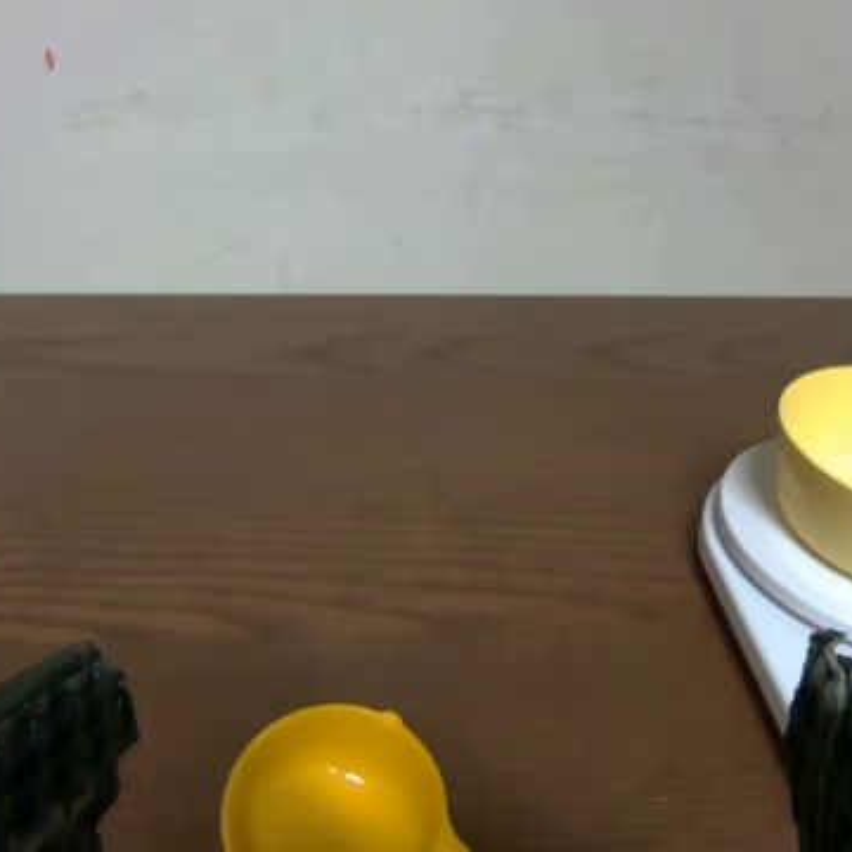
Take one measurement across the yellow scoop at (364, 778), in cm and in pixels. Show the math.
Physical span ≈ 6.1 cm
Edges: (230, 778), (439, 778)
Span in the image = 439 - 230 = 209 px
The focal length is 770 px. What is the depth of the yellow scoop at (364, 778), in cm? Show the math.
Depth = focal length * physical span / span in the image = 770 * 6.1 / 209 = 22.5 cm
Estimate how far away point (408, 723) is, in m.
0.28
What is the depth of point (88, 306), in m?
0.57
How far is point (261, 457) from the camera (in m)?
0.41
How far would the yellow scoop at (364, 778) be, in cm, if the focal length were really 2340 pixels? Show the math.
Depth = focal length * physical span / span in the image = 2340 * 6.1 / 209 = 68.3 cm
